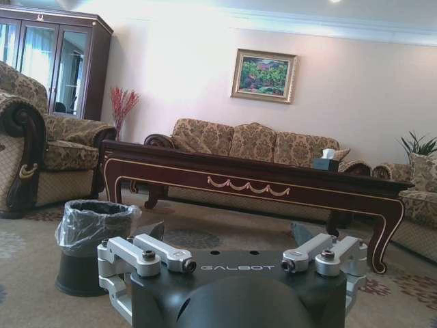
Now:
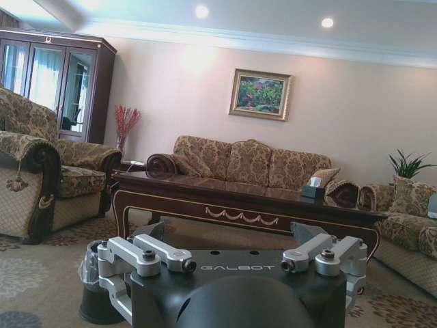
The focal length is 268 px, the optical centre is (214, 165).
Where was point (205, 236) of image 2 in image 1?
[207, 218]
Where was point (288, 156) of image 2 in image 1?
[294, 139]
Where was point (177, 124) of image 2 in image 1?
[176, 108]
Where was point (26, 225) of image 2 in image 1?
[4, 196]
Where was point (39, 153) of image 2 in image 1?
[19, 113]
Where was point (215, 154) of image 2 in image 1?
[216, 137]
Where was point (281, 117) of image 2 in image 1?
[286, 100]
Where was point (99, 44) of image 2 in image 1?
[94, 22]
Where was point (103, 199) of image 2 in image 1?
[96, 178]
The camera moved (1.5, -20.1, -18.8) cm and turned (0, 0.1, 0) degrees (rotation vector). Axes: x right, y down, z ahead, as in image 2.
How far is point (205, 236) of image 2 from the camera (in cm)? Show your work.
Same point in image 1: (207, 218)
Lens distortion: small
Without the rotation = (207, 218) rotated by (0, -0.1, 0) degrees = (207, 218)
Disparity in y = 218 - 236 = -18 px
Pixels from centre = 218 - 165 = 53 px
Depth = (focal length · move down - pixels from centre · move ahead) / disparity = (268 · (-20.1) - 53 · (-18.8)) / (-18) = (-5386.8 - (-996.4)) / (-18) = -4390.4 / (-18) = 243.9 cm
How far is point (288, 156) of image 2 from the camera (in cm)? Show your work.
Same point in image 1: (294, 139)
Lens distortion: small
Without the rotation = (294, 139) rotated by (0, -0.1, 0) degrees = (293, 139)
Disparity in y = 139 - 156 = -17 px
Pixels from centre = 139 - 165 = -26 px
Depth = (focal length · move down - pixels from centre · move ahead) / disparity = (268 · (-20.1) - (-26) · (-18.8)) / (-17) = (-5386.8 - 488.8) / (-17) = -5875.6 / (-17) = 345.6 cm
